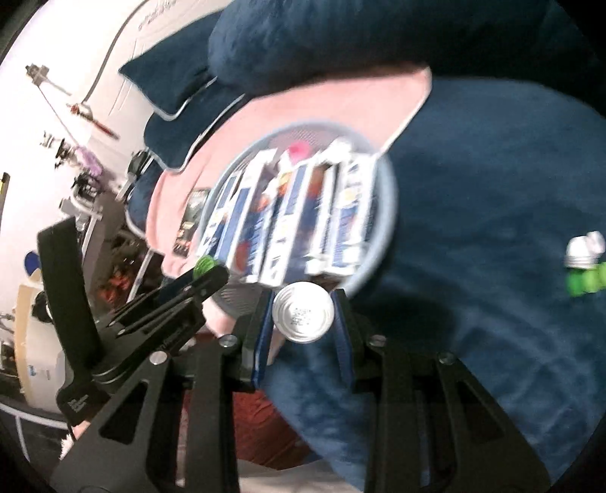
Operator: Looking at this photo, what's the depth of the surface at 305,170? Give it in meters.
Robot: It's roughly 0.207 m from the lens.
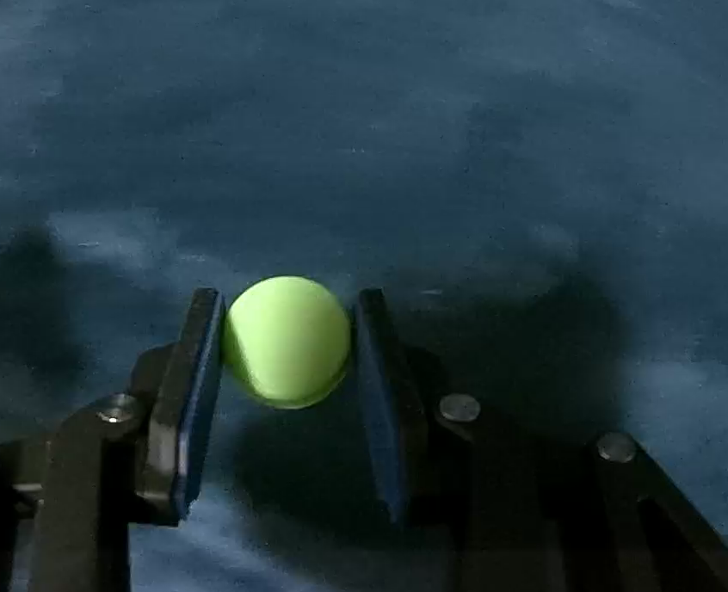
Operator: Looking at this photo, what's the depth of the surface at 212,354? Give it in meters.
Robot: It's roughly 0.104 m from the lens.
